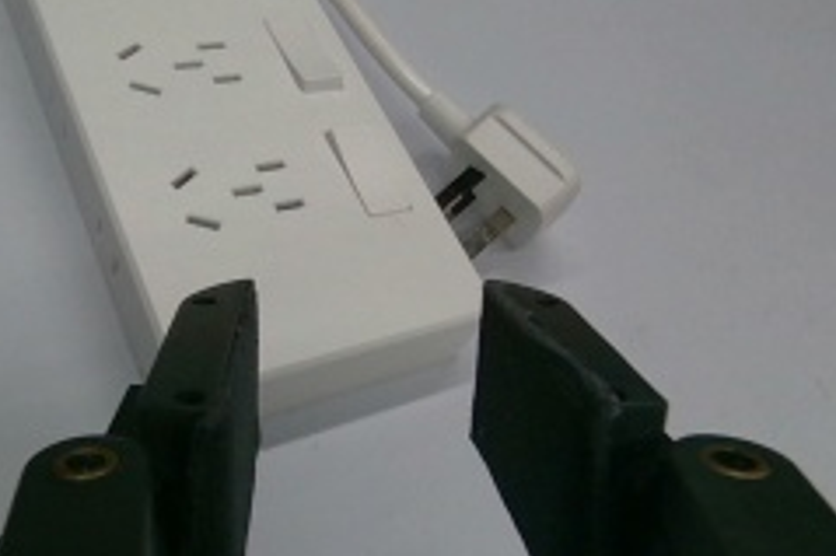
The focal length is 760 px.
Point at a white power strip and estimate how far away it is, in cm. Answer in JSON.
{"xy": [232, 155], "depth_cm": 19.7}
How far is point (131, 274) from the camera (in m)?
0.174
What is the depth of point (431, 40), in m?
0.282
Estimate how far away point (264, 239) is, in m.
0.187
